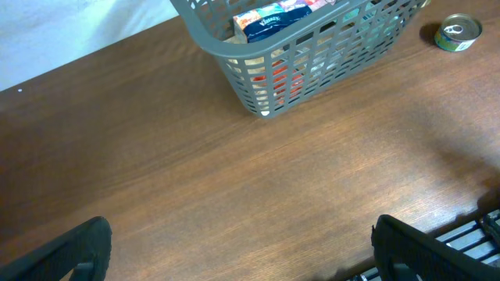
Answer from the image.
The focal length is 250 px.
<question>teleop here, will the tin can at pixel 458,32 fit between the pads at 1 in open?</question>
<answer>no</answer>
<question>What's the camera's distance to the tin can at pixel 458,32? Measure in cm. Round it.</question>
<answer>about 54 cm</answer>
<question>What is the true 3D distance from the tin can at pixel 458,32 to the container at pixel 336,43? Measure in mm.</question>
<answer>about 366 mm</answer>
